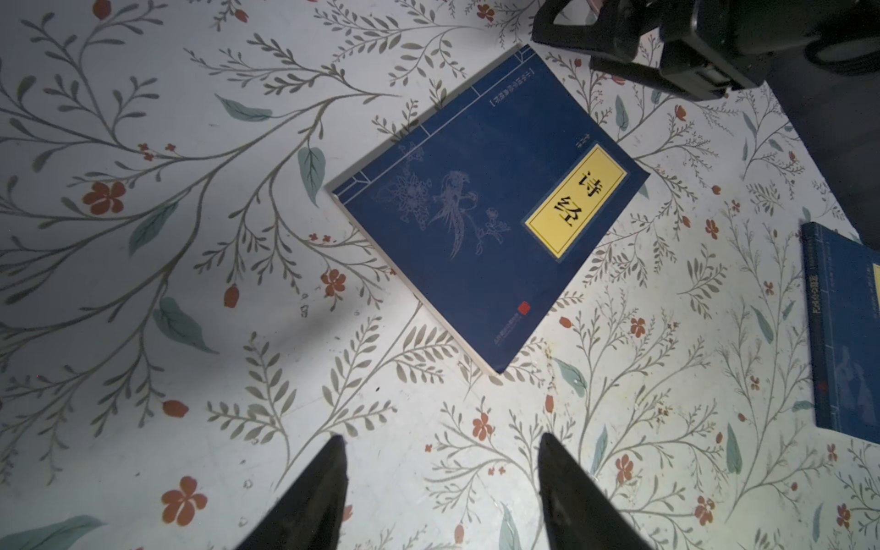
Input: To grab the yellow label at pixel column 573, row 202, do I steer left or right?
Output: right
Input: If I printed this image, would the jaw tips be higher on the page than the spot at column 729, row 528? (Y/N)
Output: Y
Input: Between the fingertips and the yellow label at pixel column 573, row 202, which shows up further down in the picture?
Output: the fingertips
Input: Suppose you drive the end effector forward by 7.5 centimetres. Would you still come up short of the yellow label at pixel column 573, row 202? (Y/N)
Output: Y
